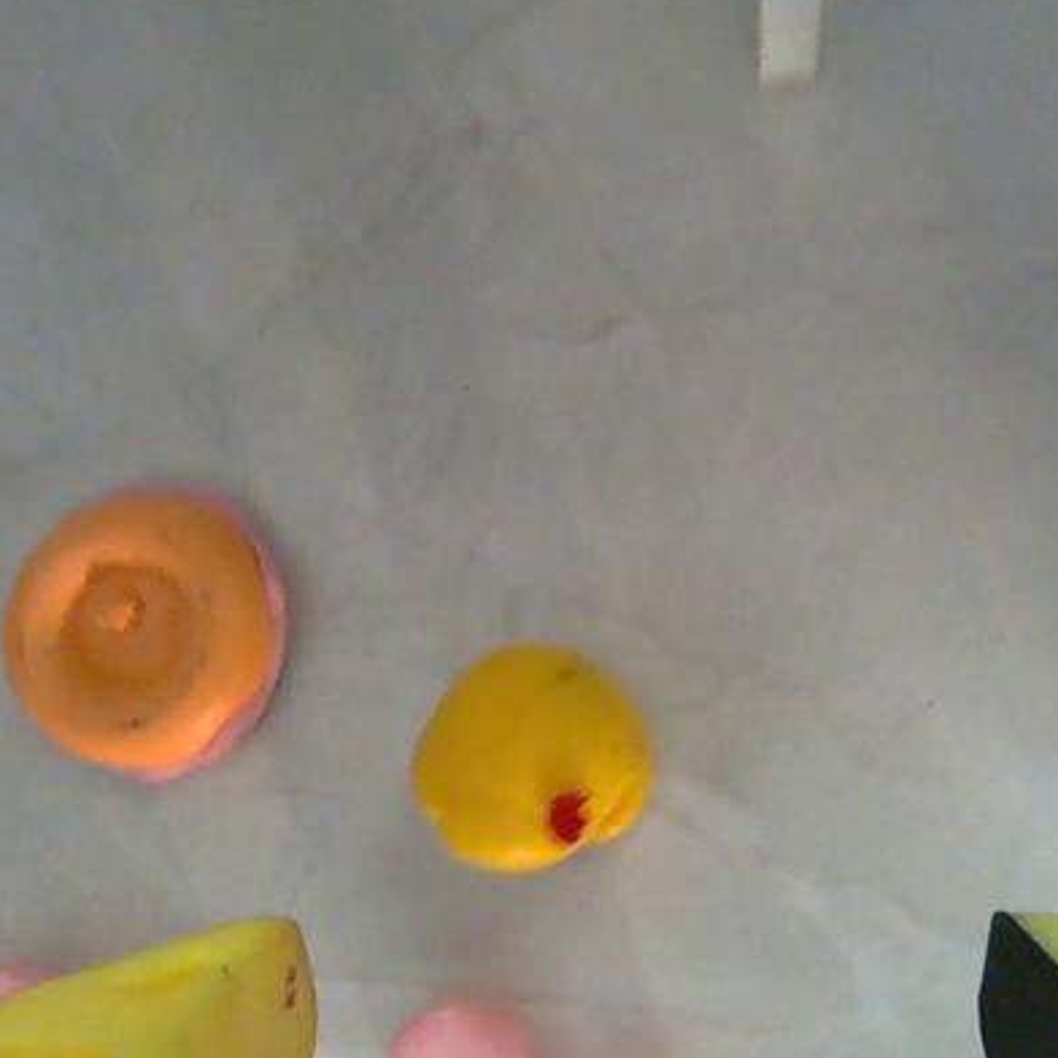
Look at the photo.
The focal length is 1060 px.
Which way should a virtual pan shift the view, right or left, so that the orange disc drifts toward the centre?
left
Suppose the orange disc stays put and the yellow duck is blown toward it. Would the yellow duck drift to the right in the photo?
no
